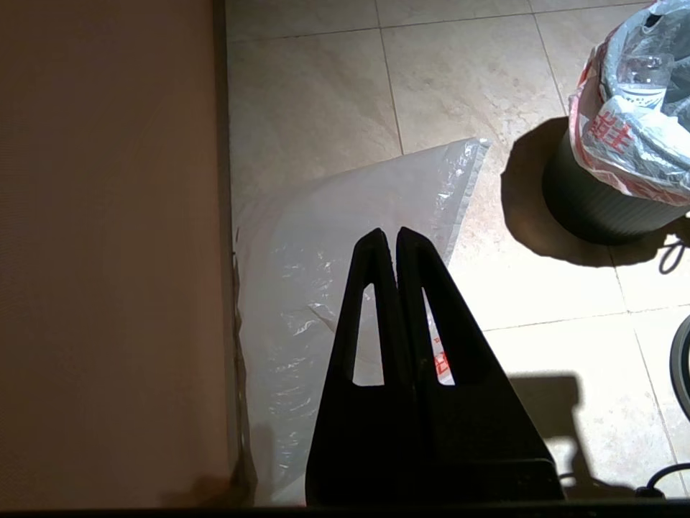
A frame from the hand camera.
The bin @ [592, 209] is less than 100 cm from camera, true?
yes
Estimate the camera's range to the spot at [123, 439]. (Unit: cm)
approximately 30.5 cm
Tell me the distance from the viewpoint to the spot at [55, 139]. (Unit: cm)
approximately 27.5 cm
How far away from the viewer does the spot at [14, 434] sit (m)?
approximately 0.217 m
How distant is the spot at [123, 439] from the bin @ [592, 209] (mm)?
approximately 660 mm
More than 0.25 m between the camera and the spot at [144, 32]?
yes
